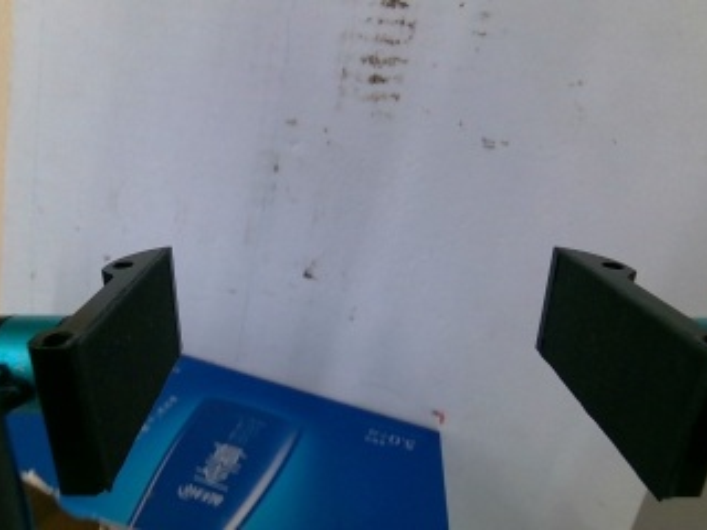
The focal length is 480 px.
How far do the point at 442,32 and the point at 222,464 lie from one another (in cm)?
28.8

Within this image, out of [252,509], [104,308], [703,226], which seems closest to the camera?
[104,308]

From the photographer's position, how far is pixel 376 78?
1.006 feet

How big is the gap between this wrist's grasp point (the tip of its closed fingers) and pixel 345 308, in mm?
222

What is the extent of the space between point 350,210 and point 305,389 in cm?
13.3

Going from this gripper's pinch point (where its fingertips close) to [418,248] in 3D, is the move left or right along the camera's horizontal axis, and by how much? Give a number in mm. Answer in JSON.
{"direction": "right", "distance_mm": 41}

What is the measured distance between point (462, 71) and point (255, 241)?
0.174 m

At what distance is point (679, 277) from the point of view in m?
0.310

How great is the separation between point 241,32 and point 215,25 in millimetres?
19

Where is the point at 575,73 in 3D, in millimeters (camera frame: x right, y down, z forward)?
(132, -115, 296)

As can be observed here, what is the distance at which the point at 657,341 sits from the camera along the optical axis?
78 mm

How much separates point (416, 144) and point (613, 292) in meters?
0.238

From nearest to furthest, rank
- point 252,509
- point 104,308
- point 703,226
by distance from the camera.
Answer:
point 104,308 → point 252,509 → point 703,226

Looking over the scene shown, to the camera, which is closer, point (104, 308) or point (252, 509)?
point (104, 308)

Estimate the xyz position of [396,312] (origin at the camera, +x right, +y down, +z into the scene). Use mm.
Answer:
(29, 32, 331)

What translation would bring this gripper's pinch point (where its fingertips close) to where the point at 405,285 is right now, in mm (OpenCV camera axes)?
(33, 8, 214)

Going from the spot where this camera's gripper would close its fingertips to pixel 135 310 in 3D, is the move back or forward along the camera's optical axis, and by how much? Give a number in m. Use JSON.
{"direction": "back", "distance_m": 0.029}

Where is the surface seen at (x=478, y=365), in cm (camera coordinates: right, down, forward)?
(8.4, 6.8, 33.1)

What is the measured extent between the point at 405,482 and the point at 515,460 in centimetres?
9.7

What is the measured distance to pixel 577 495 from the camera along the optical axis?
0.337 meters

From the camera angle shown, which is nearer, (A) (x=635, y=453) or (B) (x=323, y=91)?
(A) (x=635, y=453)

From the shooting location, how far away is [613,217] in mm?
308

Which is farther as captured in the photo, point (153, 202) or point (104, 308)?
point (153, 202)

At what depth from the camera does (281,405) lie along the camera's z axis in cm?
32.6

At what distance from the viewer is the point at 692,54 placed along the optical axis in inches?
11.37

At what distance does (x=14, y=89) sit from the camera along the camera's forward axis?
0.332m

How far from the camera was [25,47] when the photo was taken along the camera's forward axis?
32.5cm
